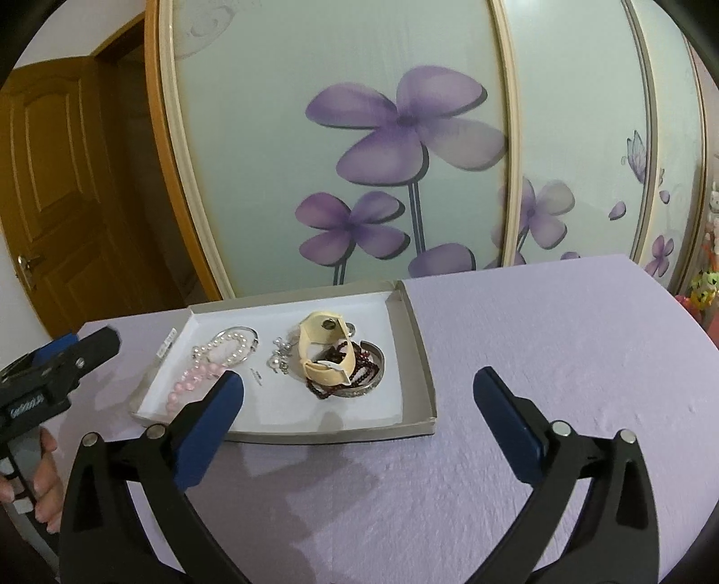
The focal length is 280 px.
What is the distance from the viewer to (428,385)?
20.9cm

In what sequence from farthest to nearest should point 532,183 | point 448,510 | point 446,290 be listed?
1. point 532,183
2. point 446,290
3. point 448,510

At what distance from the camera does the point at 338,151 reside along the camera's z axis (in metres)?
0.567

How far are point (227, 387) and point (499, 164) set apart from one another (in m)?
0.727

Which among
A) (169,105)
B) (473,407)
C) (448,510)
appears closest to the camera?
(448,510)

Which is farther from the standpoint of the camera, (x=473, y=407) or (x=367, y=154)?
(x=367, y=154)

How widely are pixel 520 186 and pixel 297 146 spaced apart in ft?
1.851

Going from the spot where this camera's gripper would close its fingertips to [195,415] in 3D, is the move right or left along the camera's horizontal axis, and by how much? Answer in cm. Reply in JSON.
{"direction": "left", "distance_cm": 5.5}

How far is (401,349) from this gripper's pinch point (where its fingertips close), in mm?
145

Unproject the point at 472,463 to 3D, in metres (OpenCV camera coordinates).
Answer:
(0.082, 0.125, 0.161)

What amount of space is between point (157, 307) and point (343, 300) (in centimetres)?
177.3

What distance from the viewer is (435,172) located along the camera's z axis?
0.598 metres

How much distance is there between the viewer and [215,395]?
86 mm

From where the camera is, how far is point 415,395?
218 mm

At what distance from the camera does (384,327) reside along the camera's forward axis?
0.300 metres

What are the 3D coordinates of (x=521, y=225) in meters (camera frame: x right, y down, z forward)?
(0.487, -0.198, 0.708)

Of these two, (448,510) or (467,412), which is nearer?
(448,510)

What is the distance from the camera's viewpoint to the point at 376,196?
24.78 inches

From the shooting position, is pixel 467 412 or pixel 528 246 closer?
pixel 467 412

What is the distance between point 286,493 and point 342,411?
85 millimetres

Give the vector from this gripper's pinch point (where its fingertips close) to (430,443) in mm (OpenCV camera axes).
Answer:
(53, 78, 53)

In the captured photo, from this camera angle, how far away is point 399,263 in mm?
732

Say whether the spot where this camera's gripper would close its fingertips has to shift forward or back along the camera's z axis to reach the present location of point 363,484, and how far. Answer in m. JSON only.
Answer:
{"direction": "forward", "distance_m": 0.033}

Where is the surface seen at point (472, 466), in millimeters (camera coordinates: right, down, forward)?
(82, 126, 159)

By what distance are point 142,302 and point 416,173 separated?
170.4cm

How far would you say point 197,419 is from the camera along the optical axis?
0.072 m

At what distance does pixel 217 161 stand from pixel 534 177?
84.2 cm
